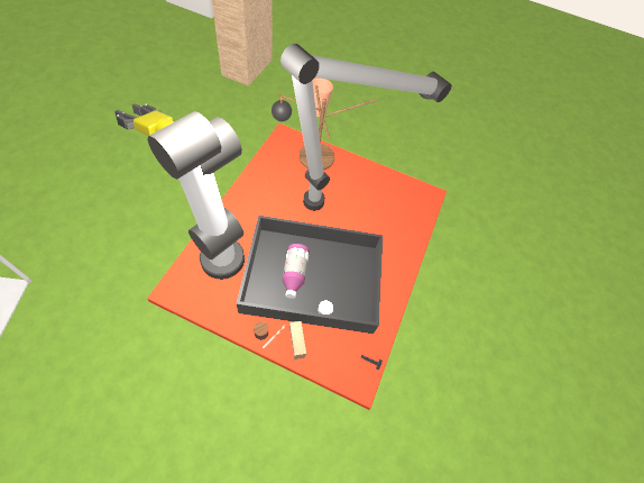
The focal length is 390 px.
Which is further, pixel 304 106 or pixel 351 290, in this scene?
pixel 351 290

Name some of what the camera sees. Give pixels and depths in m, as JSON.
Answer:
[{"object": "block", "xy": [297, 340], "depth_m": 1.077}, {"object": "bottle", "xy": [295, 269], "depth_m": 1.160}]

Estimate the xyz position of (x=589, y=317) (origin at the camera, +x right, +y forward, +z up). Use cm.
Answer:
(155.1, 227.4, -44.0)

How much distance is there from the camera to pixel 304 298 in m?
1.189

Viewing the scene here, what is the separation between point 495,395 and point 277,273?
4.740 ft

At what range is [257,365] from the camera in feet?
6.381

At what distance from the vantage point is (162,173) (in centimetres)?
247.6

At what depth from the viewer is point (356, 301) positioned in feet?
3.940

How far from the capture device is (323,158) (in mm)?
1467

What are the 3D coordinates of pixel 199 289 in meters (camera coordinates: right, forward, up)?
(-0.366, 1.172, -0.142)

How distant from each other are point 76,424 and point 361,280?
147.3cm

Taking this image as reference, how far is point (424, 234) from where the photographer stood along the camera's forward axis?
135.8 centimetres

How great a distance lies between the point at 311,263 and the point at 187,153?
571 millimetres

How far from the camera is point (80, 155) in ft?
8.139

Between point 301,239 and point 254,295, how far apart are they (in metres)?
0.245

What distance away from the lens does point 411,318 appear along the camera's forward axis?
215.5cm

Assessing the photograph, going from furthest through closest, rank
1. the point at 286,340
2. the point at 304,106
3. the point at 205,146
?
the point at 286,340 > the point at 304,106 > the point at 205,146

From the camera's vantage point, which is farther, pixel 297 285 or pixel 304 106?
pixel 297 285
